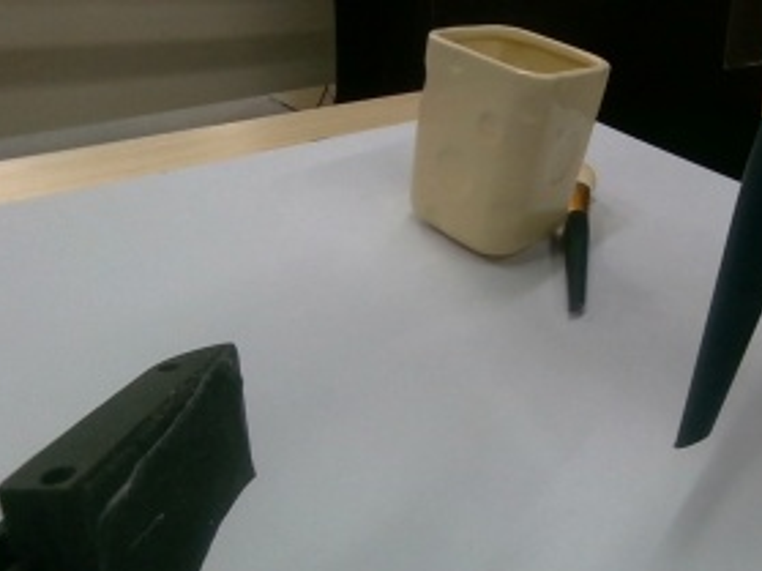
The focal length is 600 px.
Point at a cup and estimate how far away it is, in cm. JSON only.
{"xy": [512, 91], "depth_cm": 28.8}
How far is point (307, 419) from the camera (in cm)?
23.5
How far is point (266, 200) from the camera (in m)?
0.36
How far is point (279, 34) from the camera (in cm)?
156.0
